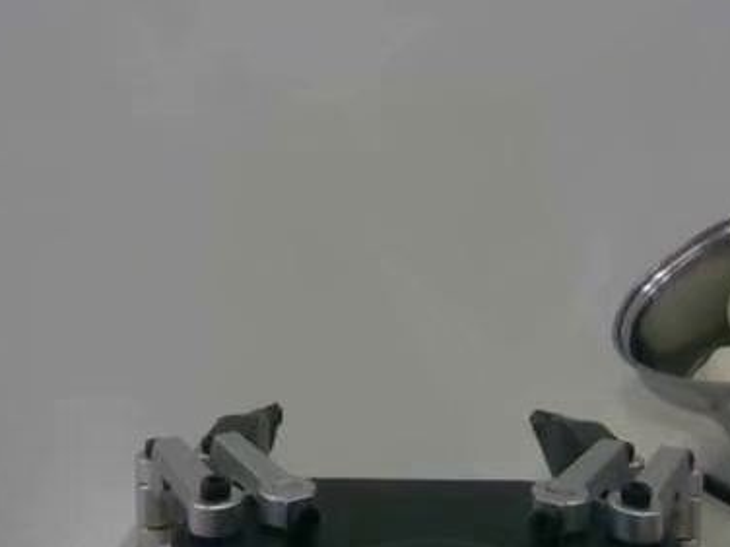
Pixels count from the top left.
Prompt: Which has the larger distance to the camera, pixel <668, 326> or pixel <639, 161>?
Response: Pixel <639, 161>, it's more distant.

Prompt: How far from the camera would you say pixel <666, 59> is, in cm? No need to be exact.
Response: Looks like 62 centimetres.

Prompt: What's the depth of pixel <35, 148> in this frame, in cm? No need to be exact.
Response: Roughly 63 centimetres from the viewpoint.

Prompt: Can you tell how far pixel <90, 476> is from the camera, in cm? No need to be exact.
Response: I'd say 67 centimetres.

